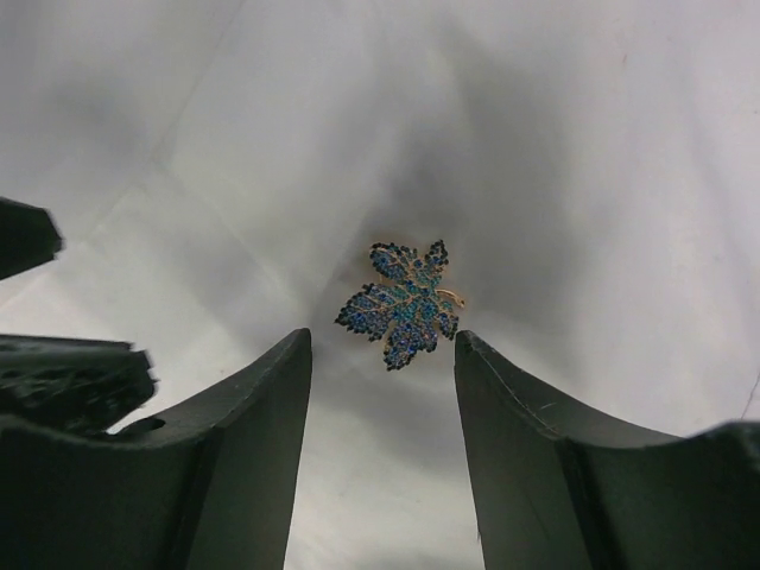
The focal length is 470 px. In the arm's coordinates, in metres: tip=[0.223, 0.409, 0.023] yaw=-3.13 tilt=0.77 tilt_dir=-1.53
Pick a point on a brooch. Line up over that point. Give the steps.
Brooch: pixel (410, 302)
Spot straight below the gripper: (381, 340)
Gap right in the picture: about 0.009 m
Gap up in the picture: about 0.013 m
Picture right, in the arm's axes = (cos(yaw), sin(yaw)) = (cos(-3.13), sin(-3.13)) = (-1.000, -0.012)
Picture up, in the arm's axes = (-sin(yaw), cos(yaw)) = (0.012, -1.000)
Move = gap right * picture right + gap up * picture up = 0.009 * (-1.000, -0.012) + 0.013 * (0.012, -1.000) = (-0.009, -0.013) m
Goal = tip + move = (0.223, 0.409) + (-0.009, -0.013) = (0.214, 0.396) m
Length of the move = sqrt((-0.009)^2 + (-0.013)^2) = 0.016 m
Lined up to begin with (within 0.02 m)? 0.016 < 0.02, so yes
